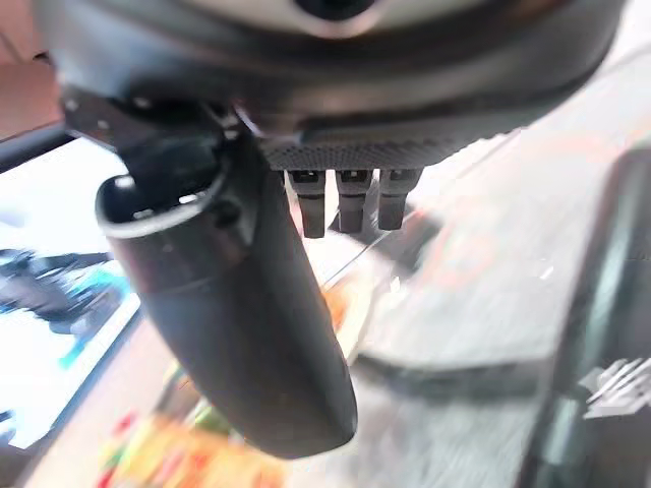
Let me know the depth of the spot at pixel (583, 292). [inches] A rough figure will do. Spell it out.
eight inches
Quick one: depth of the spot at pixel (309, 451)? [inches] A rough figure will do. Spell it out.
four inches
I need the actual distance from the spot at pixel (309, 451) to the spot at pixel (583, 292), not the on-screen one. [inches] A rough figure will do. Spell it out.
eight inches
